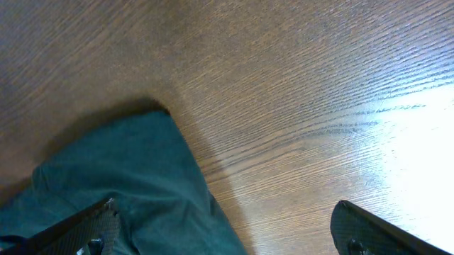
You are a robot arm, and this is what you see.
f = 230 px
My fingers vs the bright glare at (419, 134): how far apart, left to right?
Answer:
16.0 cm to the right.
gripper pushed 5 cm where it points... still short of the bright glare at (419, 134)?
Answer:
yes
